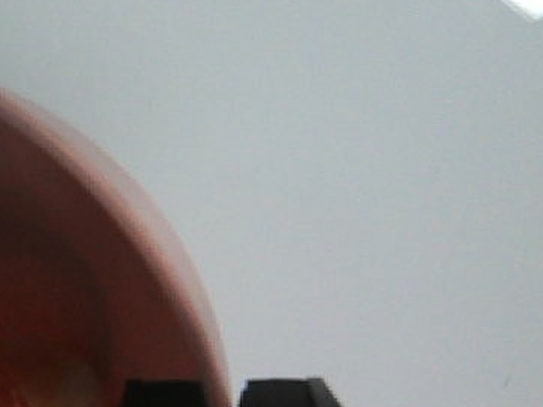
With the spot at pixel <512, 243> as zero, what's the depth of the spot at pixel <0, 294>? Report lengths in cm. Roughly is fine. -28
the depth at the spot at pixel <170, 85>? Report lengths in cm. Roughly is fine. 35
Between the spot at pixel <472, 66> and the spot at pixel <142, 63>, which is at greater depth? spot at pixel <472, 66>
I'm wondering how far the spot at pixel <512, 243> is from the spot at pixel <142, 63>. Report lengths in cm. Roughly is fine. 24
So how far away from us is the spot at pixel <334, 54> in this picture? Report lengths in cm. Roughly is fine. 40
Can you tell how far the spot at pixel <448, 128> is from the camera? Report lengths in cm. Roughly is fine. 43
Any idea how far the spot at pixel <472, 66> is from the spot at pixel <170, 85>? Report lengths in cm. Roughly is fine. 19
